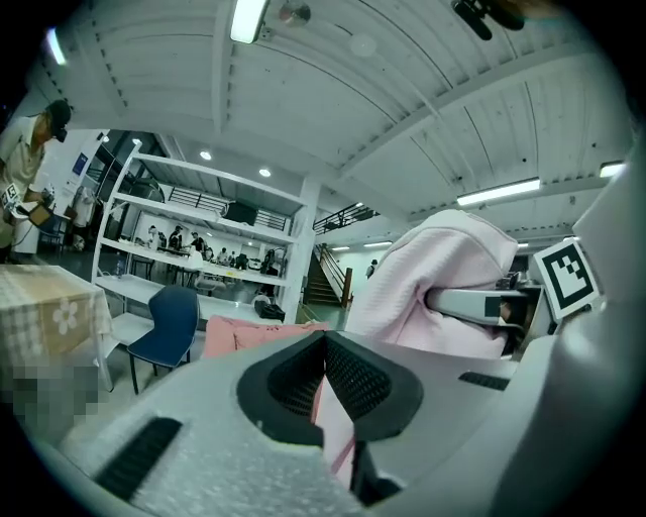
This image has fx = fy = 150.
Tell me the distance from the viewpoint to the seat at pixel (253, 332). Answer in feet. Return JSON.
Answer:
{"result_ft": 2.1}
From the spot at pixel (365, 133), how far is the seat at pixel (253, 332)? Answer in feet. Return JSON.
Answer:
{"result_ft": 7.3}
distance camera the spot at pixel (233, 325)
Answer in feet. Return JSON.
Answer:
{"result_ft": 2.0}
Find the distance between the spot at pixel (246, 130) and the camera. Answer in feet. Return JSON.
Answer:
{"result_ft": 5.5}
